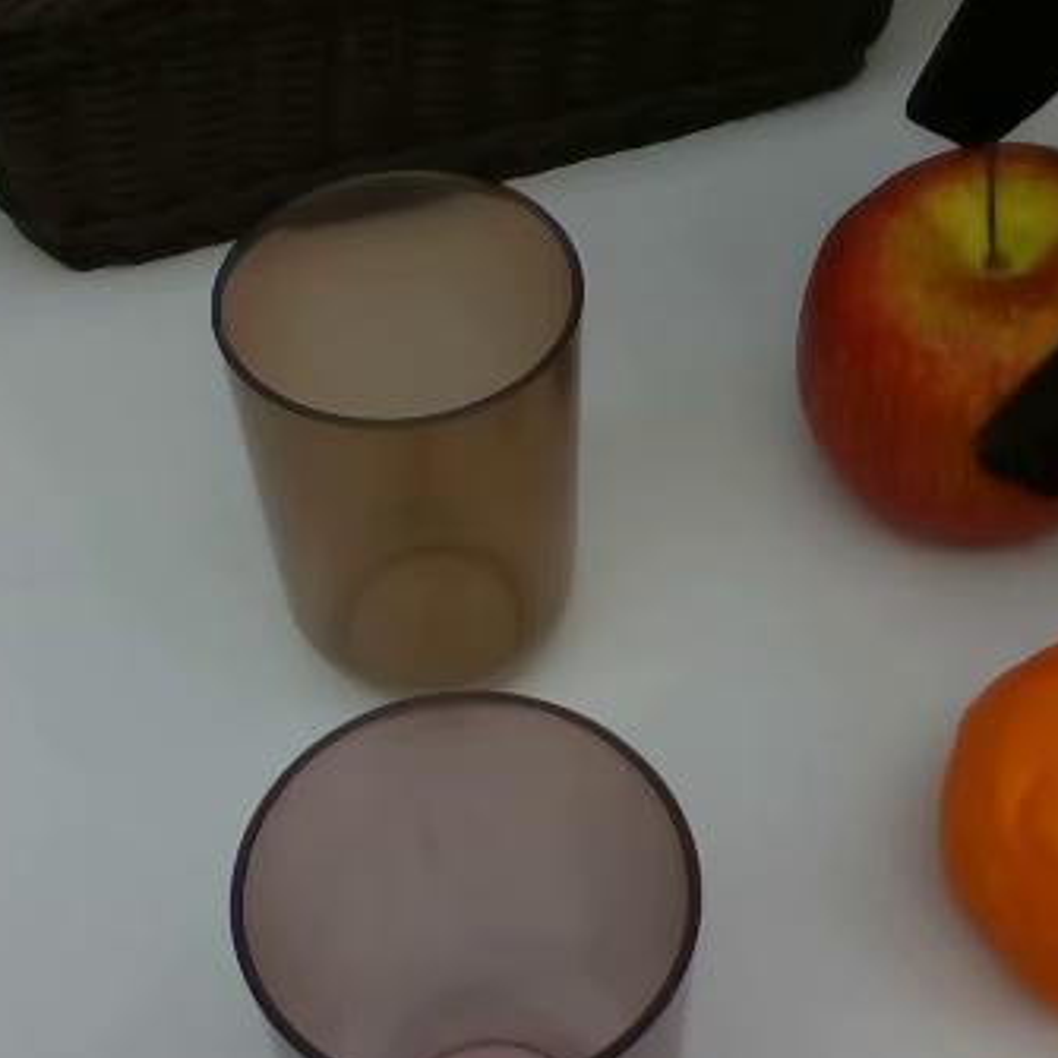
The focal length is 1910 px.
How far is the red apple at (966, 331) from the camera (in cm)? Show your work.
Actual size ≈ 8.4 cm
Endpoints: (937, 544), (992, 150)
Apparent size = sqrt((992 - 937)^2 + (544 - 150)^2) = 398 px
Distance = focal length * actual size / apparent size = 1910 * 8.4 / 398 = 40.3 cm
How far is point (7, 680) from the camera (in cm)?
42.8
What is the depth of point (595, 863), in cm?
31.7
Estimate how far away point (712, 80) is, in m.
0.514
